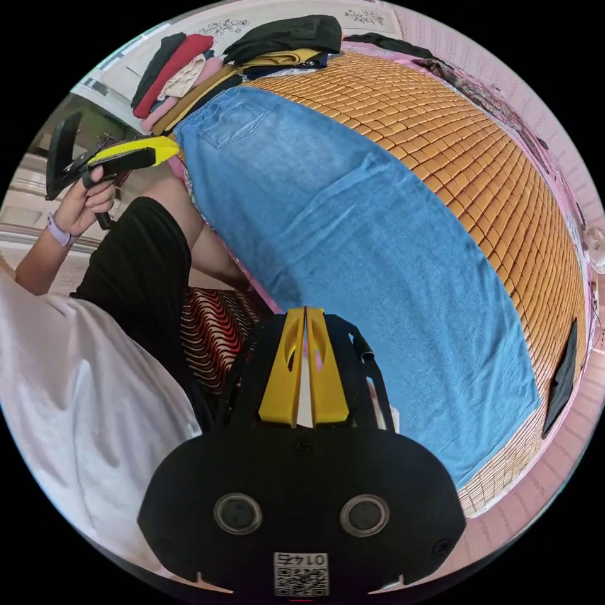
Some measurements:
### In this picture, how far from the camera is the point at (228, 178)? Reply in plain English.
Looking through the camera, the point at (228, 178) is about 19.8 cm away.

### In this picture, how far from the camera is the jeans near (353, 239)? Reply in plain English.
Looking through the camera, the jeans near (353, 239) is about 18.3 cm away.

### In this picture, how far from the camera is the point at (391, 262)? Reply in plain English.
Looking through the camera, the point at (391, 262) is about 17.6 cm away.

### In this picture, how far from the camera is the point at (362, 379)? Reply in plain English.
Looking through the camera, the point at (362, 379) is about 7.0 cm away.

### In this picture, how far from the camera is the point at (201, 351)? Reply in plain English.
Looking through the camera, the point at (201, 351) is about 24.6 cm away.

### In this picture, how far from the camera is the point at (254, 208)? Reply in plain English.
Looking through the camera, the point at (254, 208) is about 19.7 cm away.

